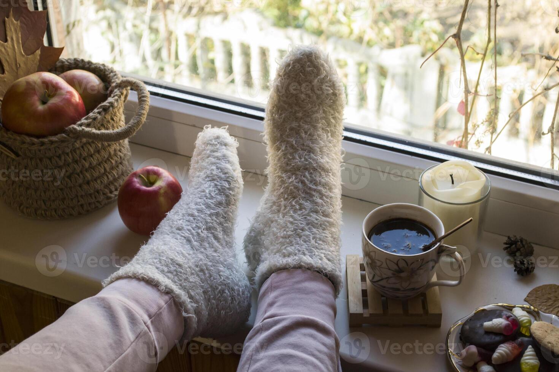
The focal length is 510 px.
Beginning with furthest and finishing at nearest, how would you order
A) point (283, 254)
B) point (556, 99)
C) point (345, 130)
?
point (345, 130) → point (556, 99) → point (283, 254)

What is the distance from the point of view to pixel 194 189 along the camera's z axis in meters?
0.67

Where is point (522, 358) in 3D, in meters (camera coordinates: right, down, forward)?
(0.25, 0.18, 0.53)

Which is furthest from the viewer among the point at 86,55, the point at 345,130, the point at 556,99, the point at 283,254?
the point at 86,55

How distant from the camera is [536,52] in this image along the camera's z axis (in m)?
0.65

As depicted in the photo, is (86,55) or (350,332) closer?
(350,332)

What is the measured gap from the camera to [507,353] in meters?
0.53

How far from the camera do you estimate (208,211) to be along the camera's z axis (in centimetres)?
64

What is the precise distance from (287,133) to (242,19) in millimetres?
234

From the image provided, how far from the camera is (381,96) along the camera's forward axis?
0.77 m

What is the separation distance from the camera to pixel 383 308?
0.60 m

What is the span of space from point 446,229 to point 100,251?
47 cm

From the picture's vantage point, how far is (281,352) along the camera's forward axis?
0.46 metres

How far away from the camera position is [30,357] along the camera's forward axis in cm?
43

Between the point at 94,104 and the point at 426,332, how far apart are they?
53cm

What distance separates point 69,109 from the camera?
25.4 inches

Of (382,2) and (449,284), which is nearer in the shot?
(449,284)

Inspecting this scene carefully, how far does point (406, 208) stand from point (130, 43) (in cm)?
61

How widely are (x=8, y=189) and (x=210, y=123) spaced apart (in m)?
0.31

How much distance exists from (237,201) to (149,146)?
31cm

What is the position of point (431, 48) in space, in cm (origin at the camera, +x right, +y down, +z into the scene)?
(21, -19, 71)

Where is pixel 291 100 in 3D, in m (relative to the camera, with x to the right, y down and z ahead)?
(0.02, -0.12, 0.69)

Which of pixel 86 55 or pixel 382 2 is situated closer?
pixel 382 2
